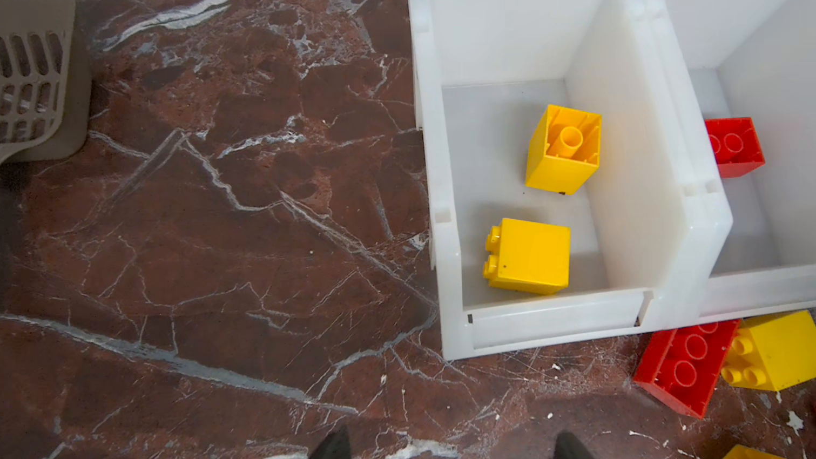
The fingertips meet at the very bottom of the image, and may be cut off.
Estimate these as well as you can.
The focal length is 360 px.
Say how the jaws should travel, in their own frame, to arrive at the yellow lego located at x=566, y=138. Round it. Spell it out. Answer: Seven centimetres right, four centimetres up, fifteen centimetres forward.
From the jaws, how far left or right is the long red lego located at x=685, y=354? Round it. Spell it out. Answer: Thirteen centimetres right.
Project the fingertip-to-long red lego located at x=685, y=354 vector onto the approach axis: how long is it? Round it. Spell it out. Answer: Nine centimetres.
